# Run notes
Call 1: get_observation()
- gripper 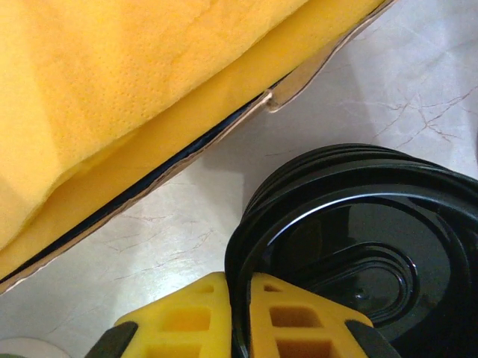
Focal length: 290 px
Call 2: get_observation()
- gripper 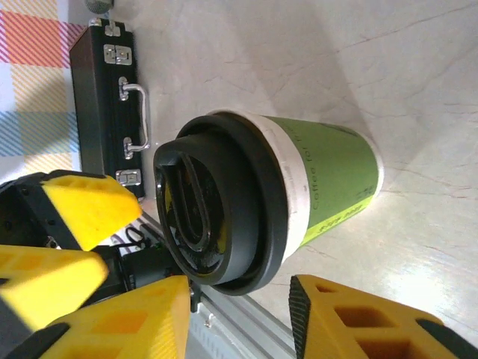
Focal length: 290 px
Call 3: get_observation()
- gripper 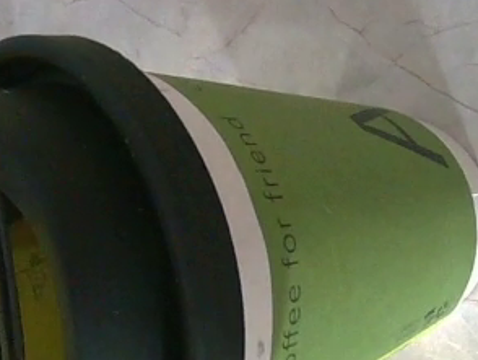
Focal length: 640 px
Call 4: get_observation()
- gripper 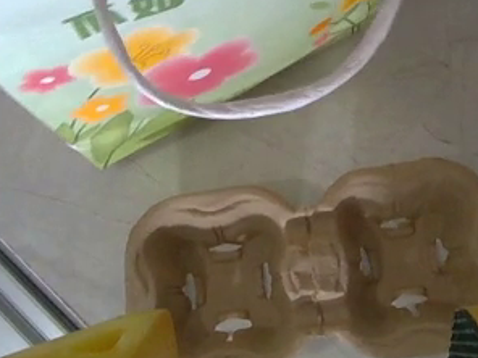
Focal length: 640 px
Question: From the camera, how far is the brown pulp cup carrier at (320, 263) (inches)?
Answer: 14 inches.

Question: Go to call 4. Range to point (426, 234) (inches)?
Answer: 15 inches.

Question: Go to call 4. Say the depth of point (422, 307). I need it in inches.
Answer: 15 inches.

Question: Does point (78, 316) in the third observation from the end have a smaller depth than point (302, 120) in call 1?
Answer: Yep.

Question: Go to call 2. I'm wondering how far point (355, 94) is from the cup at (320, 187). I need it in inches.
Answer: 4 inches.

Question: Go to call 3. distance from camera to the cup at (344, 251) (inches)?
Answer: 4 inches.

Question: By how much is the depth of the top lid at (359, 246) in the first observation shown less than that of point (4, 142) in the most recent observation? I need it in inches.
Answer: 14 inches.

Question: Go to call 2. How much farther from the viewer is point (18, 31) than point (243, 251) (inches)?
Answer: 17 inches.

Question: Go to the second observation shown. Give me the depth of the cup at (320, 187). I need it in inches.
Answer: 5 inches.

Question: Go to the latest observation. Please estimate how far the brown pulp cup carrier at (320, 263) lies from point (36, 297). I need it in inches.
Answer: 7 inches.

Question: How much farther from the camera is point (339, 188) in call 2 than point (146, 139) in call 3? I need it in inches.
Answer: 2 inches.

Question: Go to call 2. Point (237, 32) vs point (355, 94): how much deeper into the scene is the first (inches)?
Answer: 3 inches.

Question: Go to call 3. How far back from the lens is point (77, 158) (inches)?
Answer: 3 inches.

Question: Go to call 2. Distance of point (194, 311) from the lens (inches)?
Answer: 17 inches.

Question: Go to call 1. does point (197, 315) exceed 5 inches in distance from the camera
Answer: Nope.

